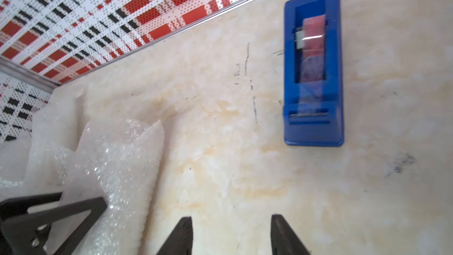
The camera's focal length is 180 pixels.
lateral correction for the bubble wrap at pixel (114, 168) - Left.
axial distance tip to the bubble wrap at pixel (114, 168) - 12.7 centimetres.
